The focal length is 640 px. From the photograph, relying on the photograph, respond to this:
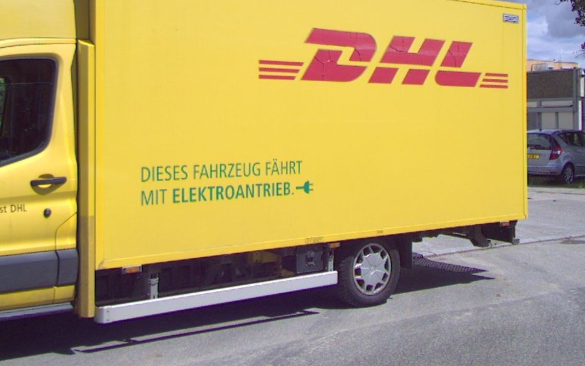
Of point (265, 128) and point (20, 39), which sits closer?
point (20, 39)

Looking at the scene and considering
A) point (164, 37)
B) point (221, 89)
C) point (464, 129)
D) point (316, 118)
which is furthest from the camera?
point (464, 129)

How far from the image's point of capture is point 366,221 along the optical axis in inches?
226

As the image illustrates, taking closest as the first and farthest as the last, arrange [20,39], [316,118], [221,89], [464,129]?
[20,39] → [221,89] → [316,118] → [464,129]

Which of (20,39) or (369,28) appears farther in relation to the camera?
(369,28)

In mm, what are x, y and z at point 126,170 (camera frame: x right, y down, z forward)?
(-1160, -82, 4457)

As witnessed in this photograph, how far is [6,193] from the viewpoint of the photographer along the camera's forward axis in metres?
4.10

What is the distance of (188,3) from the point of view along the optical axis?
461cm

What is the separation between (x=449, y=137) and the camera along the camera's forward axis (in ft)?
20.6

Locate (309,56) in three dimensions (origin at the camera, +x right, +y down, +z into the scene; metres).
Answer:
(0.14, -1.00, 5.27)

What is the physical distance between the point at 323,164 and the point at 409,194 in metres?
1.03

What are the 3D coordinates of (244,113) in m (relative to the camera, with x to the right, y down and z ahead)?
(-0.38, -0.52, 4.94)

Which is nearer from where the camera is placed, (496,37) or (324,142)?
(324,142)

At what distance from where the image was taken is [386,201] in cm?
588

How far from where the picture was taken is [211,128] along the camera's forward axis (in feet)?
15.8

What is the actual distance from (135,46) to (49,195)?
3.75ft

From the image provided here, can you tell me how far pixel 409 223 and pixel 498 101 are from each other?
1.67 metres

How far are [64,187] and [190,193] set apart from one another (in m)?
0.91

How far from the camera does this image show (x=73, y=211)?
14.0 feet

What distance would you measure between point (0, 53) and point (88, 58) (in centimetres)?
55

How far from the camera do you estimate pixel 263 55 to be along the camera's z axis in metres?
5.00

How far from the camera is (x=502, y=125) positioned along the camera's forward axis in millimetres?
6741

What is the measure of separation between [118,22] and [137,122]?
0.68m
